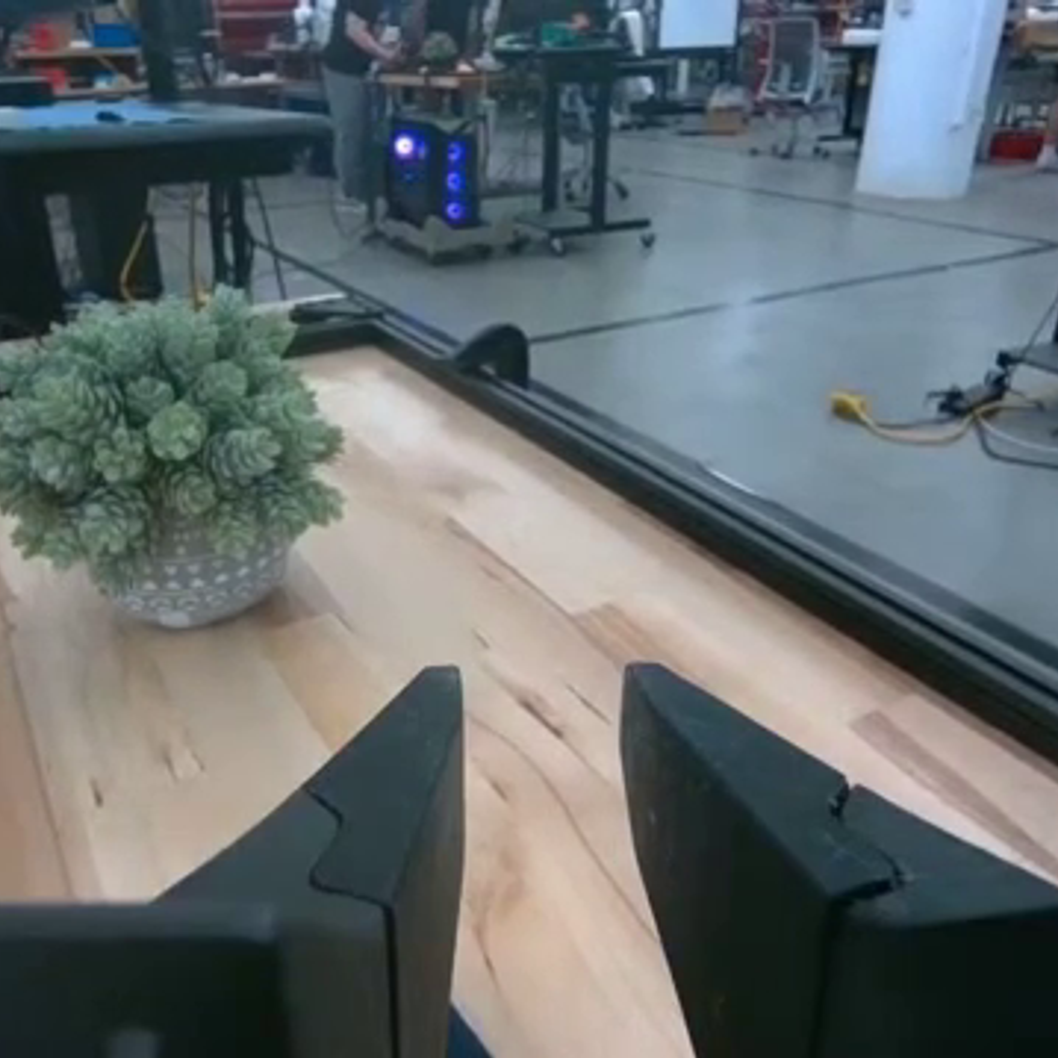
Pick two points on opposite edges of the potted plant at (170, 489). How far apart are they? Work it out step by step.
Real span ≈ 13.9 cm
Endpoints: (85, 309), (228, 613)
Span in the image = √((228 - 85)² + (613 - 309)²) = 336 px
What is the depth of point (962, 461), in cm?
256.4
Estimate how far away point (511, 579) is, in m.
0.47
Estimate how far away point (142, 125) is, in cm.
108.2
